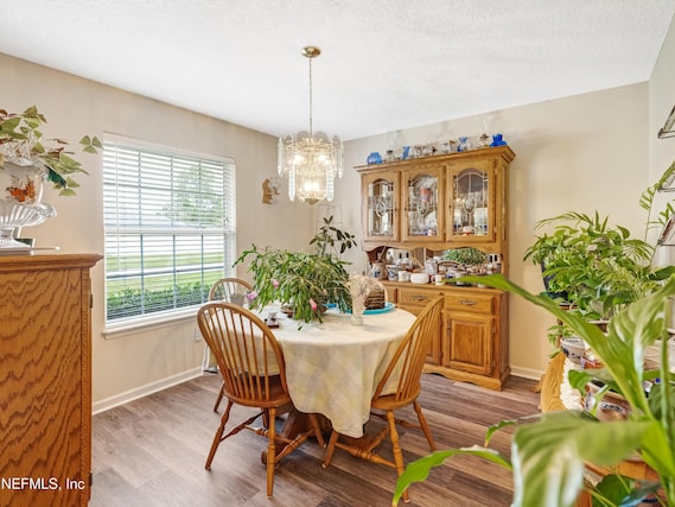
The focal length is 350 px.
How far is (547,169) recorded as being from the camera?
10.6 ft

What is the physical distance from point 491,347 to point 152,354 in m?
2.95

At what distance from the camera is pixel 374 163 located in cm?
383

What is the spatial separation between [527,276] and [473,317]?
0.70m

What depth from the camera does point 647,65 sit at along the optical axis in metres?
2.56

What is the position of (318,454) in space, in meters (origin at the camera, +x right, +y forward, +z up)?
(-0.12, 2.16, -1.23)

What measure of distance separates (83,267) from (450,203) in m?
3.00

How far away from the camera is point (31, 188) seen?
3.65ft

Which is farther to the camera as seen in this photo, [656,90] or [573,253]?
[656,90]

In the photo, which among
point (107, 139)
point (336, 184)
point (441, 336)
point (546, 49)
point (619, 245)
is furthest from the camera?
point (336, 184)

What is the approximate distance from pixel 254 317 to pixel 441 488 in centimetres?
133

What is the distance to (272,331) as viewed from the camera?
198 centimetres

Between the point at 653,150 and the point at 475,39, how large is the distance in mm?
1689

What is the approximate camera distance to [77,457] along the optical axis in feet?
3.47

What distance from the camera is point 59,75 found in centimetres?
252

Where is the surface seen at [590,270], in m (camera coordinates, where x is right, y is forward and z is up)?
(1.03, 1.44, -0.07)

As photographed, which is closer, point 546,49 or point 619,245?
point 619,245

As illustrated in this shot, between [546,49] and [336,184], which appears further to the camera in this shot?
[336,184]

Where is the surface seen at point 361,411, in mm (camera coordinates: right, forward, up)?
(121, 1803, -807)

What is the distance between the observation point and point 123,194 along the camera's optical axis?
9.54ft

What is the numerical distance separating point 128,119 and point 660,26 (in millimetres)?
3710

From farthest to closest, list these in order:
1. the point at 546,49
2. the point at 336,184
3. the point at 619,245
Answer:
the point at 336,184 → the point at 546,49 → the point at 619,245

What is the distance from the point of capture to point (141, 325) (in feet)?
9.71
